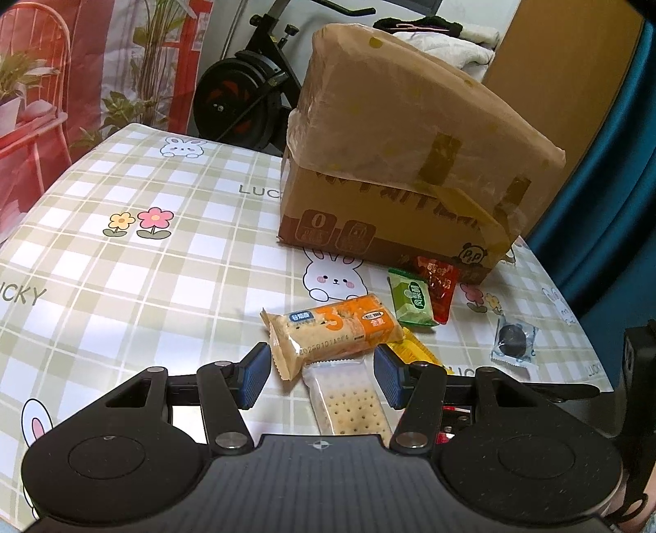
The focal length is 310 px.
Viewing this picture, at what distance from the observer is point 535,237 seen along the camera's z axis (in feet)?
2.162

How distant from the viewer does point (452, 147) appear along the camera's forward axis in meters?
0.250

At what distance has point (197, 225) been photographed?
30.8 centimetres

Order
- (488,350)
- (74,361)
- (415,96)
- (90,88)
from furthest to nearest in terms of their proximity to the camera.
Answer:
(90,88) > (488,350) > (415,96) > (74,361)

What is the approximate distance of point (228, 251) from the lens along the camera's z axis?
29.7 centimetres

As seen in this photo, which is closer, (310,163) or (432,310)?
(310,163)

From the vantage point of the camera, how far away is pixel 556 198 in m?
0.595

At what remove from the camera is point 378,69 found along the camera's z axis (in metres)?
0.201

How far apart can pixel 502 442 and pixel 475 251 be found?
0.340m

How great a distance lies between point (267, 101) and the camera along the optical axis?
1049 mm

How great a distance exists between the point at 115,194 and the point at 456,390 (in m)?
0.388

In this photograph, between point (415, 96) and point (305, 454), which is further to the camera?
point (415, 96)

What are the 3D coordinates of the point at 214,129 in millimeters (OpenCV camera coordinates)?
(-490, -664, 1208)

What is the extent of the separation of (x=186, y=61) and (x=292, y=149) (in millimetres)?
859

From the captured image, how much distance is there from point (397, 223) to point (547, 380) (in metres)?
0.294

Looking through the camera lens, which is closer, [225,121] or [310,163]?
[310,163]

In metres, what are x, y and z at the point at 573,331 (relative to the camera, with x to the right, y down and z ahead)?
(0.460, 0.097, 0.425)

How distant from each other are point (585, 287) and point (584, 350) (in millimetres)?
227

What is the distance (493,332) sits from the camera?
345 millimetres

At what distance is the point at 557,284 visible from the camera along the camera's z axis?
0.624m

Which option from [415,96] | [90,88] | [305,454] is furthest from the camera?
[90,88]

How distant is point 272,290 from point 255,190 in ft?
0.556

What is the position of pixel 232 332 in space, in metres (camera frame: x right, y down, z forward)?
(-0.073, 0.044, 0.239)
